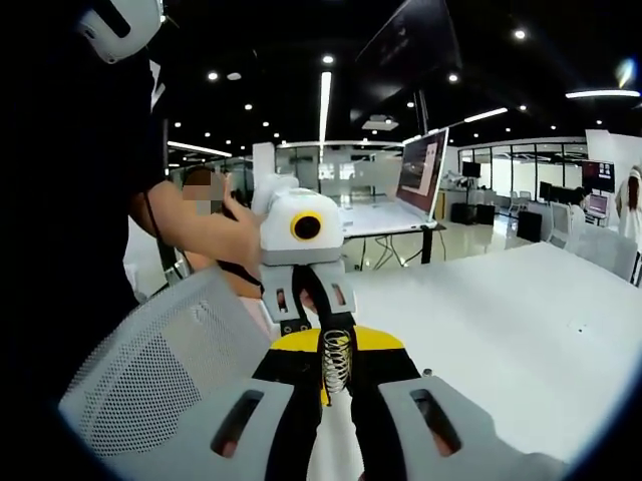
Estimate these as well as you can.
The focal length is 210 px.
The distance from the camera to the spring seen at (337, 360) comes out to 0.10 meters.
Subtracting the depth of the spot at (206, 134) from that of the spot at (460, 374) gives -4.05 meters.
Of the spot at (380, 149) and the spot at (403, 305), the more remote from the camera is the spot at (380, 149).
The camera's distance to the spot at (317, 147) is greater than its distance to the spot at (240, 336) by 4.77 meters.
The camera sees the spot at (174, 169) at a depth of 4.73 meters.
